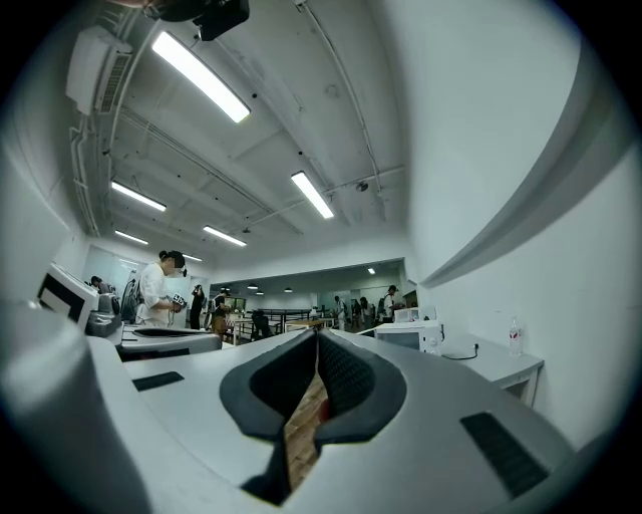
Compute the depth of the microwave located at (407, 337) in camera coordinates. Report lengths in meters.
~0.805 m.
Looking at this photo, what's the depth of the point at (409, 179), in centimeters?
~187.3 cm.
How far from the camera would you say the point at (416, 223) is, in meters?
~2.126 m.
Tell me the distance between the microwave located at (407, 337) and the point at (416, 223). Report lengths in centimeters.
~192.2 cm.
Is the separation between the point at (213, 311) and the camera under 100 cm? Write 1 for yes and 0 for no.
0
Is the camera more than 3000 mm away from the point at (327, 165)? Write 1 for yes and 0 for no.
0
